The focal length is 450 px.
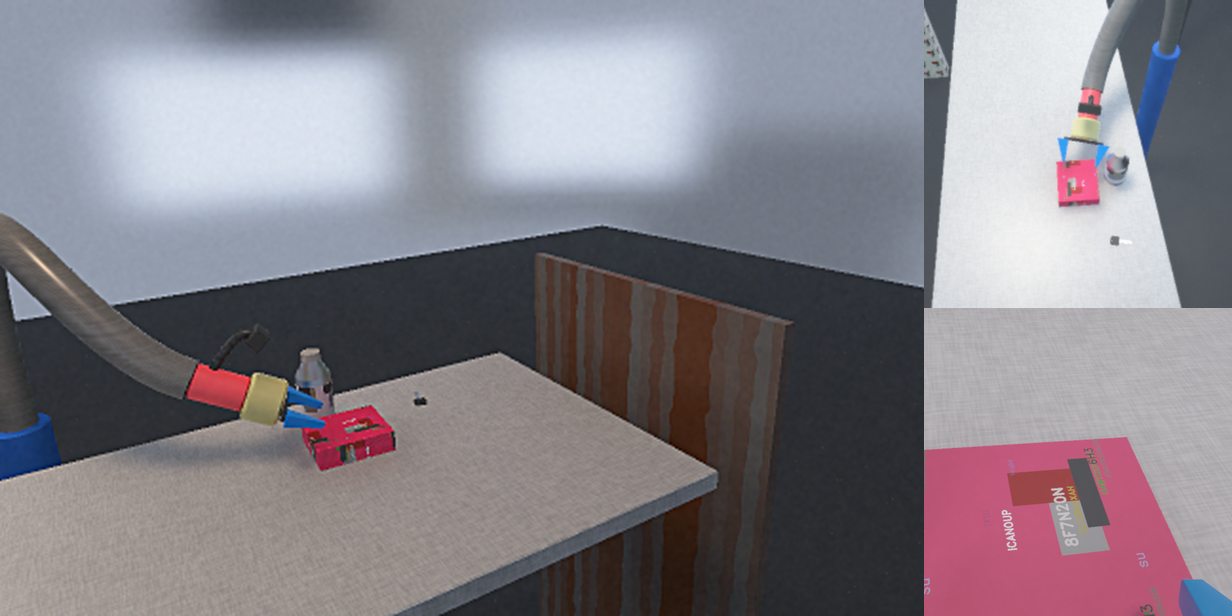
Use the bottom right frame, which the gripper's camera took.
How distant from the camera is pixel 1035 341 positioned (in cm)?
34.7

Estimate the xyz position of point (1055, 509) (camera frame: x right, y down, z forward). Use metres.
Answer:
(-0.010, 0.020, 0.189)

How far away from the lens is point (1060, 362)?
0.33 metres

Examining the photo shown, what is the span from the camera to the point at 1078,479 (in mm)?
203

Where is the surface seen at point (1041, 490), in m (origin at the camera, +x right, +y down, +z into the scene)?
(-0.016, 0.012, 0.195)

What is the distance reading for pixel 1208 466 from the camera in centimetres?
27.3

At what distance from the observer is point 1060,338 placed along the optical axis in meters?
0.35

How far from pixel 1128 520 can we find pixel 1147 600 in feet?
0.12

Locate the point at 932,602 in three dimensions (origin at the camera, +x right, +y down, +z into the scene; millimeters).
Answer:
(-50, 48, 152)

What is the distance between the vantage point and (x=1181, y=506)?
0.810 ft

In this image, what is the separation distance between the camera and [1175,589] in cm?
17.1

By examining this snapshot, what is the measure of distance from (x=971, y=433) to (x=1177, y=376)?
162 millimetres

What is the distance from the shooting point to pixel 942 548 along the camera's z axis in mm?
167

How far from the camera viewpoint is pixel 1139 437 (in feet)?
0.93

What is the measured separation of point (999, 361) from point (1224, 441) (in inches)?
6.42

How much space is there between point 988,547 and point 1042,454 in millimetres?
57
